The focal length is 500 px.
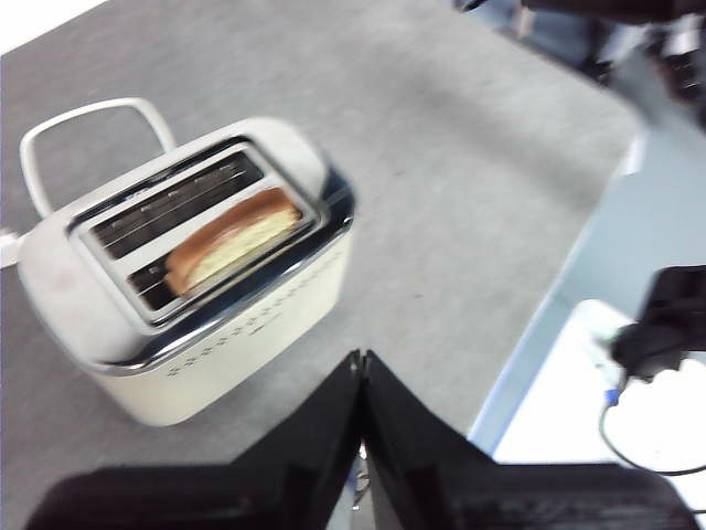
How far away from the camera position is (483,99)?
78.2 centimetres

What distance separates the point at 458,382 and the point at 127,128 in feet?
1.720

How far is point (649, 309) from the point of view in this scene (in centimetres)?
58.0

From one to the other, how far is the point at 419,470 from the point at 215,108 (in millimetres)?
706

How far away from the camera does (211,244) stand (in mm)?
374

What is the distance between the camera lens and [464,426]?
52.9cm

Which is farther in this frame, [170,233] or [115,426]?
[115,426]

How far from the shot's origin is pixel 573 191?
71.6cm

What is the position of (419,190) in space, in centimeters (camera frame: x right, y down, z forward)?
(7.9, -10.2, 67.8)

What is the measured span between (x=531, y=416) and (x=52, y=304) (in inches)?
18.81

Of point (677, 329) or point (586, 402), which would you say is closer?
point (677, 329)

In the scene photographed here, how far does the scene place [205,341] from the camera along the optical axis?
0.369 meters

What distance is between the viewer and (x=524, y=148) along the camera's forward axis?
743 mm

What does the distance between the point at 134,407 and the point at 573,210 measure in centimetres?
59.1

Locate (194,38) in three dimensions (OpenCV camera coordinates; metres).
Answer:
(-0.250, -0.342, 0.756)

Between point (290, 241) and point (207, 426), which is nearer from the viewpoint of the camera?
point (290, 241)

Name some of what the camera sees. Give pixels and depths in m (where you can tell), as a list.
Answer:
- white power cord (91,108)
- toaster (221,352): 0.404 m
- bread (232,236): 0.381 m

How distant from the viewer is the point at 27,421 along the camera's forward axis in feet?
1.549
